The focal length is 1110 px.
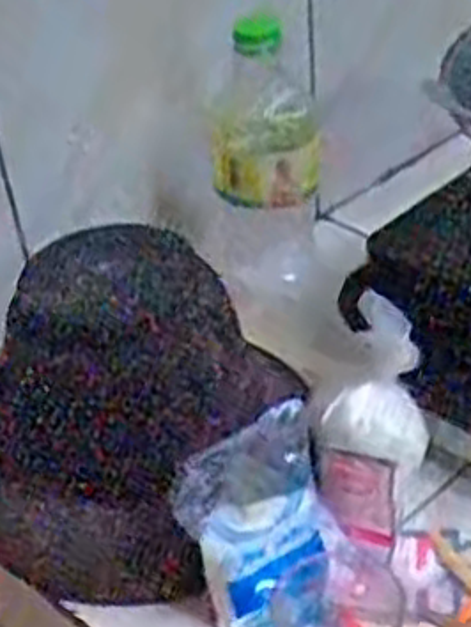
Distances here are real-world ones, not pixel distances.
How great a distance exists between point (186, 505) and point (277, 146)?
0.267 m

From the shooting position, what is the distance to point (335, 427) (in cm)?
68.2

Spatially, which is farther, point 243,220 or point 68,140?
point 243,220

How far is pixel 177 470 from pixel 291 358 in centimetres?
25.9

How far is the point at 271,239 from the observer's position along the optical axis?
2.798 feet

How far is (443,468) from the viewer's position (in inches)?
29.47

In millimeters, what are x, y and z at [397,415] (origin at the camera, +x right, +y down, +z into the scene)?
(103, 64, 697)

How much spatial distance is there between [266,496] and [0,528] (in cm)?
16.9

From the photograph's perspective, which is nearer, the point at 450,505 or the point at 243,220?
the point at 450,505

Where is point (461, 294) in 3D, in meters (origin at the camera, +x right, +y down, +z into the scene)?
(0.150, -0.012, 0.741)

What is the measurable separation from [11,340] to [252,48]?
250 millimetres

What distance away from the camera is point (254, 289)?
0.859 m

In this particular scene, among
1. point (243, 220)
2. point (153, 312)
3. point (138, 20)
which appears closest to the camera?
point (153, 312)

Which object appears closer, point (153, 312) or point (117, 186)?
point (153, 312)

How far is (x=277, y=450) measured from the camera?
653mm

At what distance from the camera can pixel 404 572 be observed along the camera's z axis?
0.667 m

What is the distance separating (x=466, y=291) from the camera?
736 mm

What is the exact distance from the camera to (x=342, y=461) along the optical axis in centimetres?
68.0

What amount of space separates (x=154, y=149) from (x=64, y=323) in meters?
0.193

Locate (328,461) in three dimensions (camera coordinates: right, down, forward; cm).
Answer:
(5.8, 9.1, 68.1)

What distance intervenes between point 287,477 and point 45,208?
0.865 ft

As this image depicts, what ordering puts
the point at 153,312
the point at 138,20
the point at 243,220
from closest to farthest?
1. the point at 153,312
2. the point at 138,20
3. the point at 243,220

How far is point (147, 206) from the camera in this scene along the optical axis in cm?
81.4
